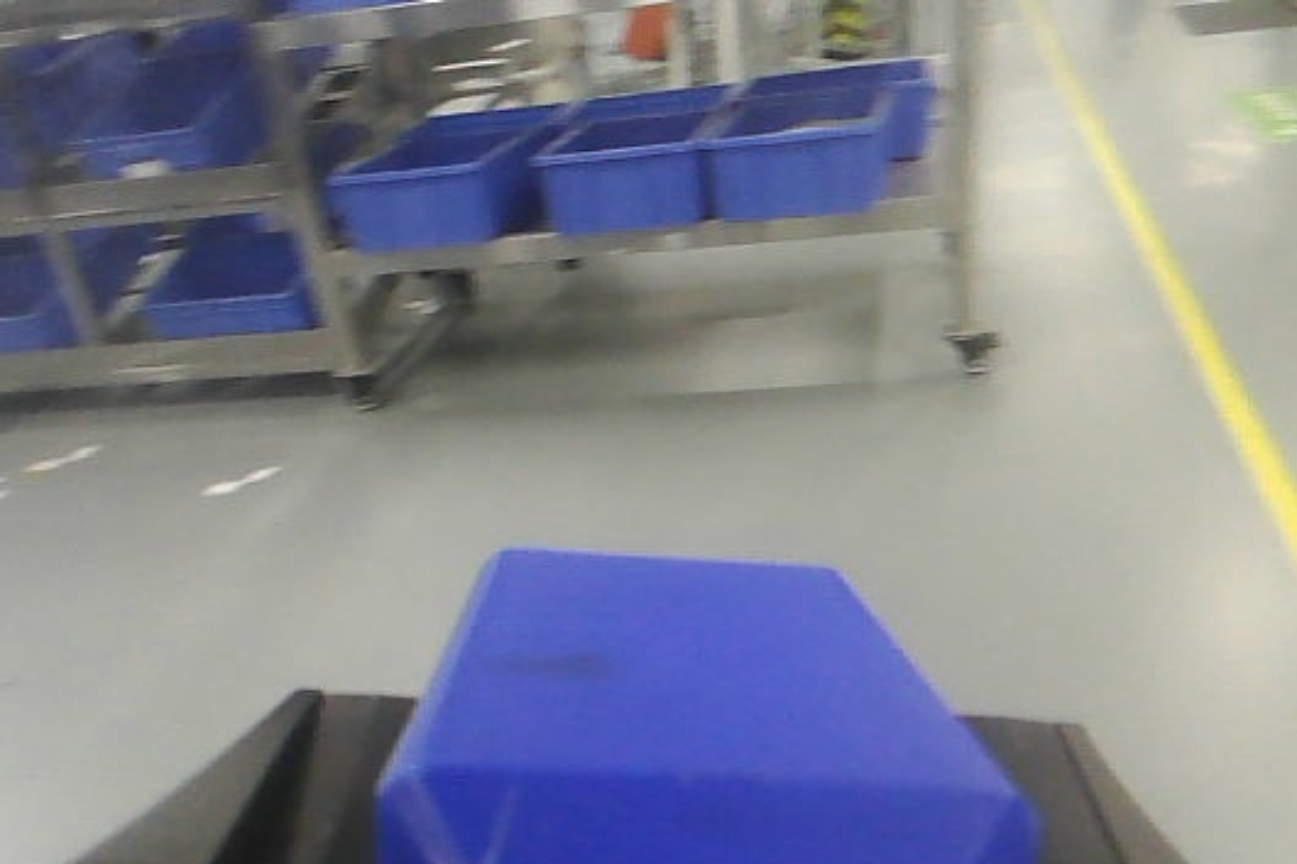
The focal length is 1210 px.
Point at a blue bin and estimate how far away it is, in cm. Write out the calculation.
Pixel: (801, 152)
Opposite edges: (708, 160), (883, 149)
Span in pixels = √((883 − 708)² + (160 − 149)²) = 175 px
Real span ≈ 32.3 cm
Distance = focal length × real span / span in pixels = 1210 × 32.3 / 175 = 223.3 cm
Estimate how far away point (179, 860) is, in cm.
8.4
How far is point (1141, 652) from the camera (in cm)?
167.8
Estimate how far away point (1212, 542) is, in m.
1.877
